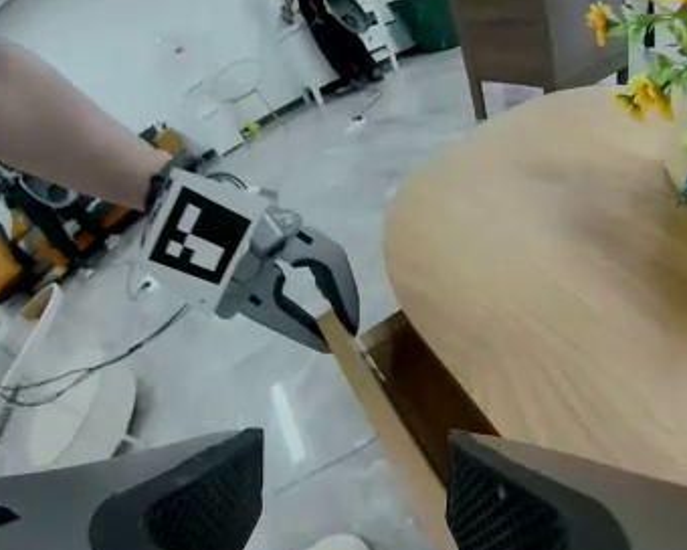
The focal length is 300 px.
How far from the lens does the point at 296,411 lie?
680mm

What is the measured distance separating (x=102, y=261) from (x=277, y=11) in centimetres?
298.3

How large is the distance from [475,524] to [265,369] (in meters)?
0.799

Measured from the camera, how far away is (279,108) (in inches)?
123.31

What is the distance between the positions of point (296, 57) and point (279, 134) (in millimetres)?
887

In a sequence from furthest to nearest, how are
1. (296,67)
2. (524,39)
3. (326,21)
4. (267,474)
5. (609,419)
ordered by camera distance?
1. (296,67)
2. (326,21)
3. (524,39)
4. (267,474)
5. (609,419)

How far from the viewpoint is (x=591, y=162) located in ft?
0.731

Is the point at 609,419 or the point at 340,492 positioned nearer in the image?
the point at 609,419

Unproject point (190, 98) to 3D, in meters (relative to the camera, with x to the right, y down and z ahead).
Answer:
(-1.538, -1.796, 2.676)

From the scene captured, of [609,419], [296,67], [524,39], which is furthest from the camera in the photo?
[296,67]

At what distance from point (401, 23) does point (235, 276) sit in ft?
13.839

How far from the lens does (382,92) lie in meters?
2.409

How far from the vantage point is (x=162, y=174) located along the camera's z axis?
0.219 meters

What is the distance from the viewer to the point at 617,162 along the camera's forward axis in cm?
21.0

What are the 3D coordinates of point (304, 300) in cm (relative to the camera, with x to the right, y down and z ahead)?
(-12.2, 7.8, 93.5)

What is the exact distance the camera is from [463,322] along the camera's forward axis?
172 millimetres

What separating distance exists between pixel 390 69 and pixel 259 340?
334.0cm

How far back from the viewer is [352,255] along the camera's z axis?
1.004m

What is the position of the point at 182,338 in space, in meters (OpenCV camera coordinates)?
(-0.596, 0.232, 1.041)

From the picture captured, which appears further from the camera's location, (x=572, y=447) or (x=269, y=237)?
(x=269, y=237)

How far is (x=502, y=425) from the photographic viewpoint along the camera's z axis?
12.4 centimetres

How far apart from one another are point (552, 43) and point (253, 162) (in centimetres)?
209.7
